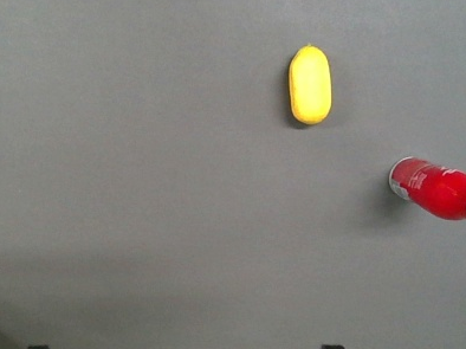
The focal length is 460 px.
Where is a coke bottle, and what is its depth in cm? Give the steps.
Pixel: (446, 192)
Endpoints: (442, 216), (457, 170)
Apparent size = √((457 − 442)² + (216 − 170)²) = 48 px
Physical size ≈ 4.9 cm
Distance from the camera = focal length × physical size / apparent size = 460 × 4.9 / 48 = 47.0 cm
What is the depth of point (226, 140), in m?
0.564
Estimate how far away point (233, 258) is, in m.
0.593
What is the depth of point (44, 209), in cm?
58.1
